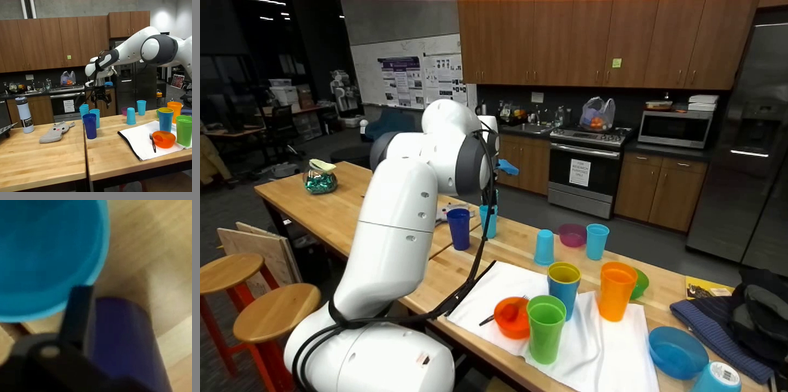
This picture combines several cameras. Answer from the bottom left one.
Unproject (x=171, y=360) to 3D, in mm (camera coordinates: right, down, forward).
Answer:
(56, 48, 356)

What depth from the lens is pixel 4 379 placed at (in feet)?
0.375

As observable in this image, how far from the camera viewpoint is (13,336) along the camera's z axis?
13.81 inches

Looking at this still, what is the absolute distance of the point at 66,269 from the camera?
211 mm

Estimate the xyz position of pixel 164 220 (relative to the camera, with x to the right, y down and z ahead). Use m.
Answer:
(0.045, -0.050, 0.308)

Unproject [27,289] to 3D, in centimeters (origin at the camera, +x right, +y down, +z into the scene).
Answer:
(-3.0, -0.3, 21.1)

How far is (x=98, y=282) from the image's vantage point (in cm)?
32.9

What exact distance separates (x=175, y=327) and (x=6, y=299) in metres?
0.168

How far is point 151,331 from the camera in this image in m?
0.314

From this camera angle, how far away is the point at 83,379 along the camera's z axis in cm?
10.4

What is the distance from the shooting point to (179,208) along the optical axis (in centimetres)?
30.5

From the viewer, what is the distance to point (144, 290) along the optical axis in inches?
13.02

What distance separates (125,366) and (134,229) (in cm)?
10.8

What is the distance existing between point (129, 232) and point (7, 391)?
215mm

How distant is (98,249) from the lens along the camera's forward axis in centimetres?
18.6
